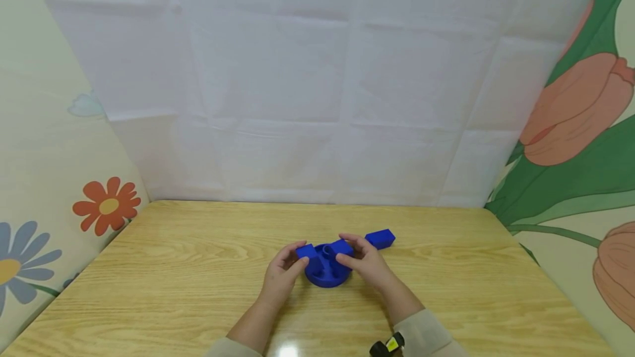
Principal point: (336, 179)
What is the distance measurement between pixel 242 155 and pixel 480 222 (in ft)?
2.251

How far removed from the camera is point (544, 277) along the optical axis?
555 millimetres

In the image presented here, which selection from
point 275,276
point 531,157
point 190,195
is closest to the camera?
point 275,276

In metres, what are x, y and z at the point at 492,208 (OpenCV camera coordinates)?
(0.476, 0.097, 0.735)

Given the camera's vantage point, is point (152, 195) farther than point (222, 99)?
Yes

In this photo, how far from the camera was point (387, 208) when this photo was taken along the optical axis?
28.70 inches

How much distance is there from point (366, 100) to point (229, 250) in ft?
1.617

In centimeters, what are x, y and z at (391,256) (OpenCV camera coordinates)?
(13.3, 20.4, 57.9)

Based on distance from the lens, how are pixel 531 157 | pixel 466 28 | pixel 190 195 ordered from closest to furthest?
pixel 466 28 < pixel 531 157 < pixel 190 195

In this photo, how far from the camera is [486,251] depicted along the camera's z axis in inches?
23.84

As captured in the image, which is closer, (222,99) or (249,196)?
(222,99)

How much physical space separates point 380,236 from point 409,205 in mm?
208

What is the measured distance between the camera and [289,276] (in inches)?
16.55

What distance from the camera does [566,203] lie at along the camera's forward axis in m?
0.522

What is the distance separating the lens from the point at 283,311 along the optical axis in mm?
446

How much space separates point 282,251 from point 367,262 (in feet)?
0.527

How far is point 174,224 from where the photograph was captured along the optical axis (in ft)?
2.000

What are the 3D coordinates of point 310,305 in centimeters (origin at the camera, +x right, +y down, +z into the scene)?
(-4.9, 26.5, 45.9)

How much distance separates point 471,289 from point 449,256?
0.093m

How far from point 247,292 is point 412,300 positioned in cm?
30.7

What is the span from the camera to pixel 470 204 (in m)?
0.752

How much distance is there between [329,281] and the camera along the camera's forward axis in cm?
49.5

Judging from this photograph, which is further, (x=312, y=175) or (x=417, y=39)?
(x=312, y=175)
